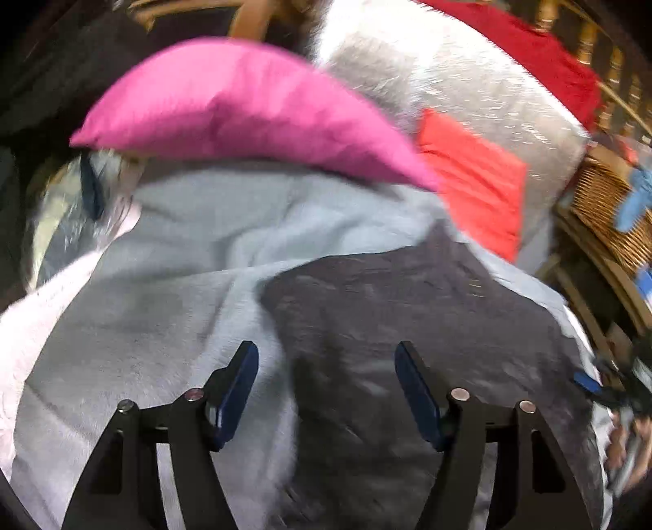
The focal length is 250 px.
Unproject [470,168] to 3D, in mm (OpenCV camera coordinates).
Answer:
(404, -308, 551)

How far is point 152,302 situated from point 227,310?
0.238 feet

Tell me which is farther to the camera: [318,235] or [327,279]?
[318,235]

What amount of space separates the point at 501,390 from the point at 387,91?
0.754 metres

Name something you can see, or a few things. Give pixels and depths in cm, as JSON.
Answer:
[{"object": "dark jacket", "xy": [407, 326], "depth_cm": 22.7}, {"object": "pink pillow", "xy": [244, 110], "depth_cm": 16.6}, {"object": "red cushion", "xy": [476, 183], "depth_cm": 55.4}, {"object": "pale blue blanket", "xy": [183, 252], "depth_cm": 23.3}]

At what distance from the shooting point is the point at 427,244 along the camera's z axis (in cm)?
31.5

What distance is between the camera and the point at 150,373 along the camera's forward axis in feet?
0.468

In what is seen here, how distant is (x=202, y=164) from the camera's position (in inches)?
9.74

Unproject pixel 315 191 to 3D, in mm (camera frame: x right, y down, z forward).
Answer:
(-11, -108, 291)

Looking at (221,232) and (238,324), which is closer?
(238,324)

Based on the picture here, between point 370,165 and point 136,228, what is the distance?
298mm

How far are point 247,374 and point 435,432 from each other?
75 mm

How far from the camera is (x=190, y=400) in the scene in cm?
6.5

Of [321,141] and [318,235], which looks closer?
[321,141]

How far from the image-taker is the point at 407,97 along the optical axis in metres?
0.555

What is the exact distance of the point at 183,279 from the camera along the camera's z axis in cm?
20.9

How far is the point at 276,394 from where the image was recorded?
0.163 metres

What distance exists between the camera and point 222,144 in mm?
207
